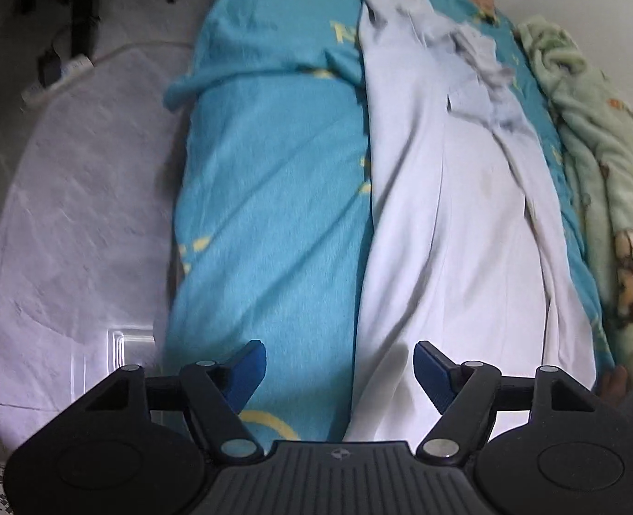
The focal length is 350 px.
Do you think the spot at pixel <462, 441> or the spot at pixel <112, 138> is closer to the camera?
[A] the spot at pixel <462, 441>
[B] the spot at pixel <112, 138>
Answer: [A] the spot at pixel <462, 441>
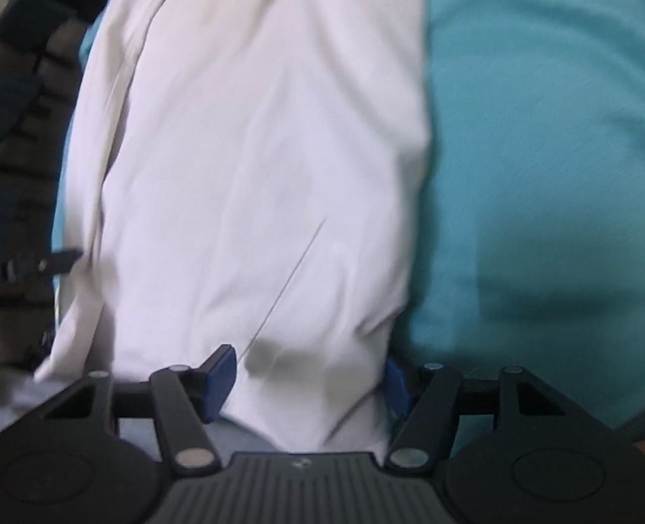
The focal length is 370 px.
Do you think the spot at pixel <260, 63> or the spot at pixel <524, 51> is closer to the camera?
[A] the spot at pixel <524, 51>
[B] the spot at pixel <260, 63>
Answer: [A] the spot at pixel <524, 51>
